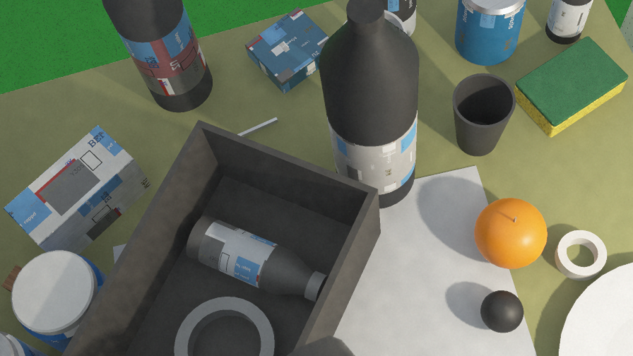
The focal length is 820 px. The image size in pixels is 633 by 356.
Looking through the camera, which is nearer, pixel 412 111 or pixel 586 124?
pixel 412 111

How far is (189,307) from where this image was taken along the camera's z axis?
2.871ft

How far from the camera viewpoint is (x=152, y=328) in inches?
34.24

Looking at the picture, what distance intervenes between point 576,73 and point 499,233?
0.230m

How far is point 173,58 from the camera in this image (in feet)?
2.902

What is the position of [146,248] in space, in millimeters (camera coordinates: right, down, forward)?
(-170, 71, 815)

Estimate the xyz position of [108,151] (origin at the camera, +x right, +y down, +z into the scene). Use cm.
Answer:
(-22.6, -2.9, 88.4)

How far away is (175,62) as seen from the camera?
891mm

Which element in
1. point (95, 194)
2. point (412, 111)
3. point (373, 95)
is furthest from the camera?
point (95, 194)

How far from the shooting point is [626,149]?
909 mm

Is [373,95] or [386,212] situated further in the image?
[386,212]

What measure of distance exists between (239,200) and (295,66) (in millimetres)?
174

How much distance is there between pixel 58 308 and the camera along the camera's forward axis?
2.571ft

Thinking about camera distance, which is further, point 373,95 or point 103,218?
point 103,218

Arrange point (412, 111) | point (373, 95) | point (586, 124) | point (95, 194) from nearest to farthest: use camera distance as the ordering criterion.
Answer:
point (373, 95) → point (412, 111) → point (95, 194) → point (586, 124)

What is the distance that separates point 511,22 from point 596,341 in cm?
34.9

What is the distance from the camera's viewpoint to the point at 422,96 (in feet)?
3.152

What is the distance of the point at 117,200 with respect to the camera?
0.906 m

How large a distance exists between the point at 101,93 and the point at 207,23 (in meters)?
0.856

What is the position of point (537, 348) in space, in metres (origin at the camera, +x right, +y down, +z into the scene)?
(0.224, 0.173, 0.828)

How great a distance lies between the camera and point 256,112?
3.191 ft

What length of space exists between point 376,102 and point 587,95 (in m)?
0.329

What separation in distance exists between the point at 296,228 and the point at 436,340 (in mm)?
194
